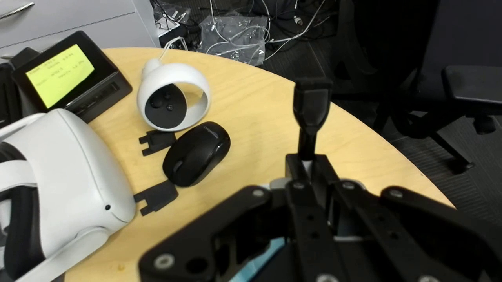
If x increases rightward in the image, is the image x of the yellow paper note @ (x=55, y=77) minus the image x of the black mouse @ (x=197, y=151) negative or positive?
negative
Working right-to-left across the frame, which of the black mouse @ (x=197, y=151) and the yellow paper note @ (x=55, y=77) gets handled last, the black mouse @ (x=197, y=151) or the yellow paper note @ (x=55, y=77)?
the yellow paper note
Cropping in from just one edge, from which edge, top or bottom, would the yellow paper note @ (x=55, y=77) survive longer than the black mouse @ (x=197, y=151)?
bottom
